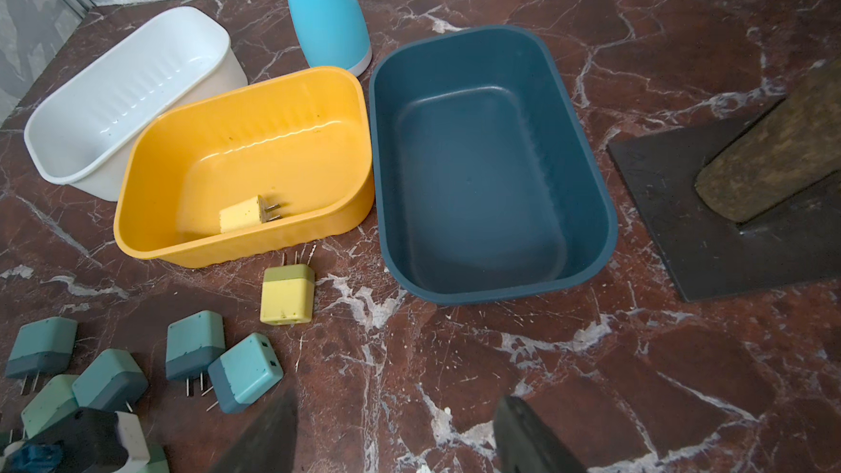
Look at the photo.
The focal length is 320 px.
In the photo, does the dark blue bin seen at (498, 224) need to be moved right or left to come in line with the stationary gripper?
left

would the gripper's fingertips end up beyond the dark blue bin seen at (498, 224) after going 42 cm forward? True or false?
true

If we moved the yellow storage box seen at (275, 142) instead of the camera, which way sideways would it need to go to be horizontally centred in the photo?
right

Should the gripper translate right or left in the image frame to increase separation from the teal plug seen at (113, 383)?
right

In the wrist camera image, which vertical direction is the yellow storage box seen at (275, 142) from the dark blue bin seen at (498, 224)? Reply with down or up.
up

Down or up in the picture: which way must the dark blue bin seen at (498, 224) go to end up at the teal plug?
down

